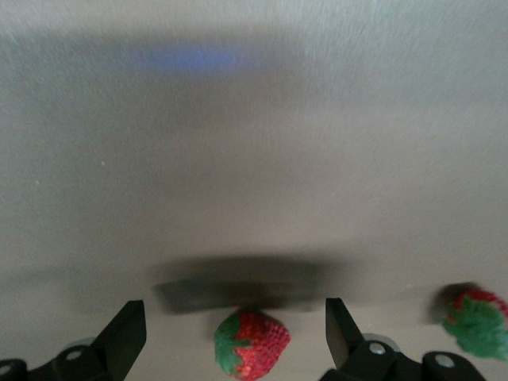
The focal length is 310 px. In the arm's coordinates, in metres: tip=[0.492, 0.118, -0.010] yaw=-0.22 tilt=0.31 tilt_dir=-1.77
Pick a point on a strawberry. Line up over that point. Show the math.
Strawberry: pixel (251, 340)
Where the gripper would land: (235, 303)
Gap right in the image: about 0.008 m
Gap up in the image: about -0.005 m
Image right, in the arm's axes = (cos(yaw), sin(yaw)) = (cos(-0.22), sin(-0.22)) = (0.976, -0.218)
Image up, in the arm's axes = (-sin(yaw), cos(yaw)) = (0.218, 0.976)
Move = gap right * image right + gap up * image up = 0.008 * (0.976, -0.218) + (-0.005) * (0.218, 0.976) = (0.007, -0.007) m
Target = tip + move = (0.492, 0.118) + (0.007, -0.007) = (0.499, 0.111) m
Distance to move = sqrt(0.007^2 + (-0.007)^2) = 0.010 m
Lined up before moving (within 0.02 m)? 0.010 < 0.02, so yes
